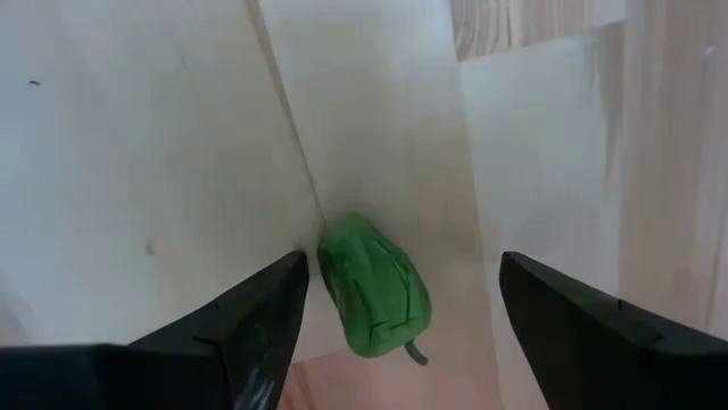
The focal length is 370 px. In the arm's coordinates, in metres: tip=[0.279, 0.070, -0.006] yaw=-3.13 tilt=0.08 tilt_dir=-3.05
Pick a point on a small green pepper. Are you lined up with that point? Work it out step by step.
Small green pepper: pixel (373, 293)
Spot straight below the gripper: (403, 269)
Error right in the picture ≈ -0.011 m
Error up in the picture ≈ 0.002 m
Picture right, in the arm's axes = (cos(yaw), sin(yaw)) = (cos(-3.13), sin(-3.13)) = (-1.000, -0.012)
Picture up, in the arm's axes = (-sin(yaw), cos(yaw)) = (0.012, -1.000)
Move = error right × picture right + error up × picture up = -0.011 × (-1.000, -0.012) + 0.002 × (0.012, -1.000) = (0.011, -0.002) m
Target = tip + move = (0.279, 0.070) + (0.011, -0.002) = (0.290, 0.068) m
Length of the move = √(0.011² + (-0.002)²) = 0.011 m
Lined up (within 0.02 m)? 0.011 < 0.02, so yes
